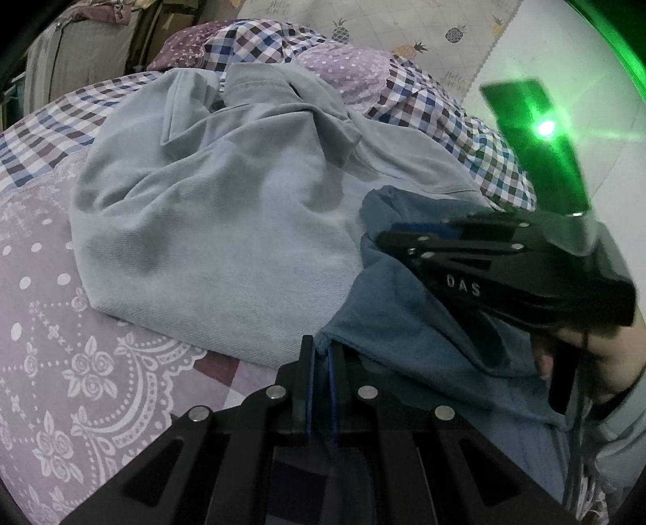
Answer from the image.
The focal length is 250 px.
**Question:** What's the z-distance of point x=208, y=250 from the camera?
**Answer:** Depth: 13.9 cm.

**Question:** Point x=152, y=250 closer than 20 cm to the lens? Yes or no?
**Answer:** Yes.

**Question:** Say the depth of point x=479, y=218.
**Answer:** Estimated at 15.1 cm.

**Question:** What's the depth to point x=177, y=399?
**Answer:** 7.9 cm.

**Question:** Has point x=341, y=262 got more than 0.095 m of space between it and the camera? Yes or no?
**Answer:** Yes.

